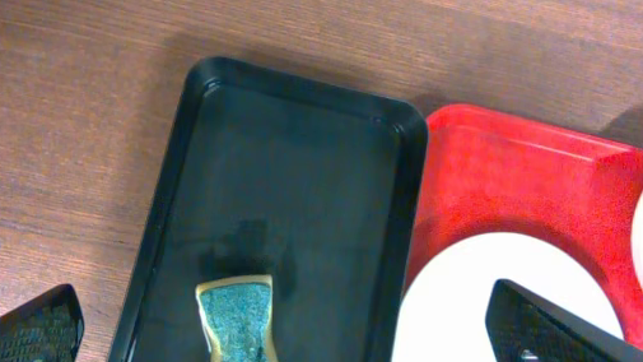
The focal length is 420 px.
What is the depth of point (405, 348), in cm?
32.1
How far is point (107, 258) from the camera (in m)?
0.317
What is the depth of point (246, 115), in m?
0.344
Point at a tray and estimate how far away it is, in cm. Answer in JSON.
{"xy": [284, 198], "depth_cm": 33.5}
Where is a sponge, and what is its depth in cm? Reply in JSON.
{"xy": [233, 298], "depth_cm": 29.1}
